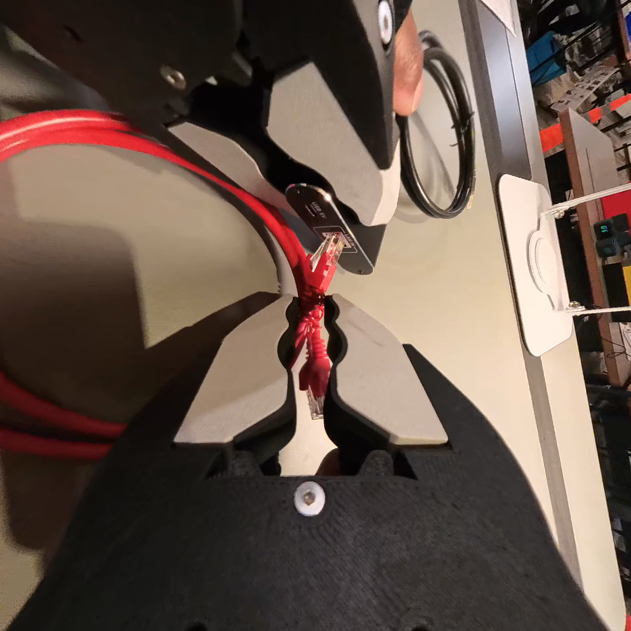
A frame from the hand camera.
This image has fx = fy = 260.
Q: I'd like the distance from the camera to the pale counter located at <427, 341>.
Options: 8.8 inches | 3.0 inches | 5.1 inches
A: 8.8 inches
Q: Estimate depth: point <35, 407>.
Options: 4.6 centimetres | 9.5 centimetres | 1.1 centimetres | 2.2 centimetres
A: 9.5 centimetres
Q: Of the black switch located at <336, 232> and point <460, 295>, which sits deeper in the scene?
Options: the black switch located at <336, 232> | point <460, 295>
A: point <460, 295>
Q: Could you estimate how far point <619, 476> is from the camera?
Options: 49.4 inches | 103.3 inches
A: 49.4 inches
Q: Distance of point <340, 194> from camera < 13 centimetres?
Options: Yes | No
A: Yes
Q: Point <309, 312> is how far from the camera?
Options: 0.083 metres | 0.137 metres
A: 0.137 metres
